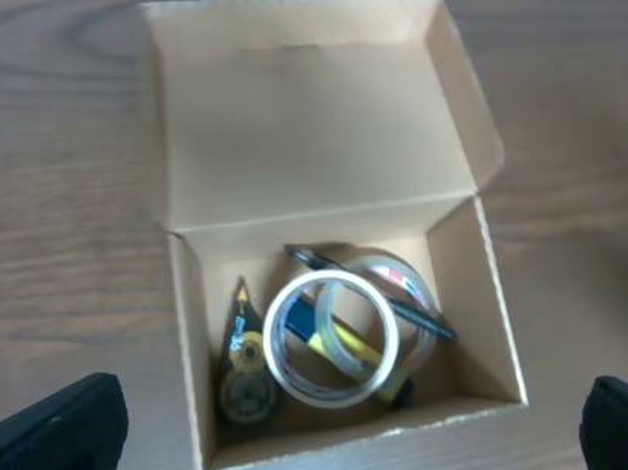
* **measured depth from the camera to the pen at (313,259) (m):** 0.36
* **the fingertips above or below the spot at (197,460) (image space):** above
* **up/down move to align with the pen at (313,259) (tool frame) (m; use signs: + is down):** 0.11
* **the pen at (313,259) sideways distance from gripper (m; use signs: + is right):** -0.03
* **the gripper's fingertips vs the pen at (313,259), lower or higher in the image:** lower
